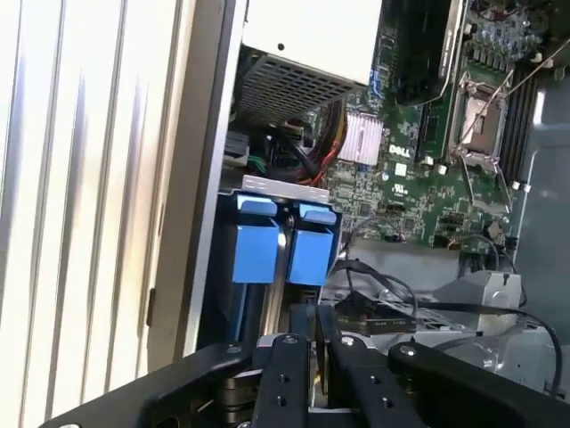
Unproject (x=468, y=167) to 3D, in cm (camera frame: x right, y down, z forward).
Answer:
(20.4, -5.7, 39.1)

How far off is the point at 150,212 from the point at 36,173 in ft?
0.285

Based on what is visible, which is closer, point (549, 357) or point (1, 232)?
point (1, 232)

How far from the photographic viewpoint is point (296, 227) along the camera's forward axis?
17.1 cm

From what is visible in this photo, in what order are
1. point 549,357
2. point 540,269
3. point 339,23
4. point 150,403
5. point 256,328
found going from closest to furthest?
point 150,403
point 339,23
point 256,328
point 549,357
point 540,269

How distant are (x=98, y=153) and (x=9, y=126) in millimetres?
60

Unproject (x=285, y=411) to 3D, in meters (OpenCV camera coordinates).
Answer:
(0.000, 0.042, 0.076)

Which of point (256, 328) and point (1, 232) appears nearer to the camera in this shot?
point (256, 328)

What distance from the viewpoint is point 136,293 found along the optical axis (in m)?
0.300

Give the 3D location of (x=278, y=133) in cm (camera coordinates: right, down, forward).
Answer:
(-0.5, -5.7, 23.7)

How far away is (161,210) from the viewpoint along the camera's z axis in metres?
0.299

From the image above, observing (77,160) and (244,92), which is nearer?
(244,92)

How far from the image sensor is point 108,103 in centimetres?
27.8

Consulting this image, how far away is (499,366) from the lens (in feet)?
1.046

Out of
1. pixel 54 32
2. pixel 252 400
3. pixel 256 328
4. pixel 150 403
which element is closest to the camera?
pixel 150 403

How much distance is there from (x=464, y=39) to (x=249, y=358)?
389 mm

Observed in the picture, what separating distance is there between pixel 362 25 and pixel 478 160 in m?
0.288

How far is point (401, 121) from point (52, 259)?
33.4 centimetres

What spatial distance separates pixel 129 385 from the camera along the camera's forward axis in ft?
0.294

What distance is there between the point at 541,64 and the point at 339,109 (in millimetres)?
287

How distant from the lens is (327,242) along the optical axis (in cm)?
17.5

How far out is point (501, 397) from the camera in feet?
0.268

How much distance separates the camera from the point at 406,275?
1.280 feet
